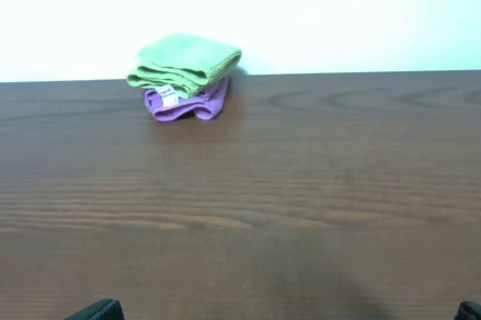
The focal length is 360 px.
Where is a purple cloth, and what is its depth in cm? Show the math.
Position in the image: (206, 104)
Edges: (147, 109), (223, 97)
Size in the image = sqrt((223 - 147)^2 + (109 - 97)^2) = 77 px
Actual size: about 10.3 cm
Depth = focal length * actual size / size in the image = 360 * 10.3 / 77 = 48.2 cm
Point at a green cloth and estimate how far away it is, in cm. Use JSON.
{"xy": [186, 61], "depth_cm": 47.0}
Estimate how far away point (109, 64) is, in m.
0.609
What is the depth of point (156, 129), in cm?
47.1
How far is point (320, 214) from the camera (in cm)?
33.8
